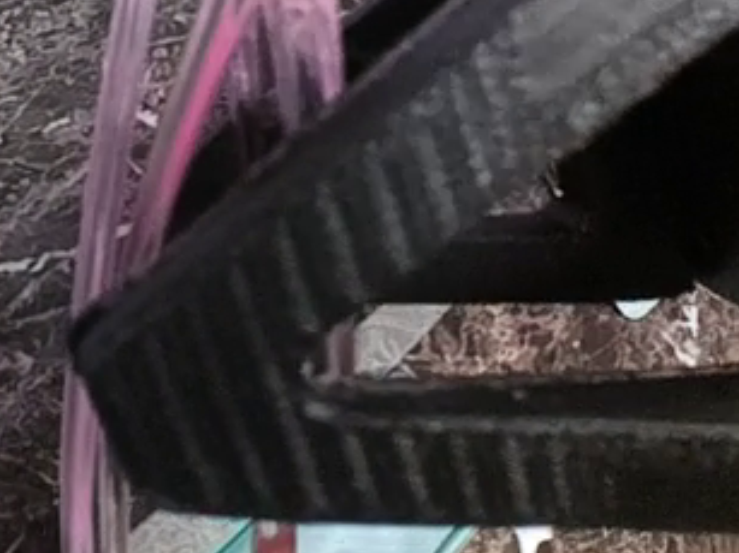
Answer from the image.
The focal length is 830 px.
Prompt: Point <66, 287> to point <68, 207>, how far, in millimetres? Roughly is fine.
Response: 43 millimetres

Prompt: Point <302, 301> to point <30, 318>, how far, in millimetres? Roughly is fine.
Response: 292 millimetres

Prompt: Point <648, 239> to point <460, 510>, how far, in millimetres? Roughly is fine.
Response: 68 millimetres

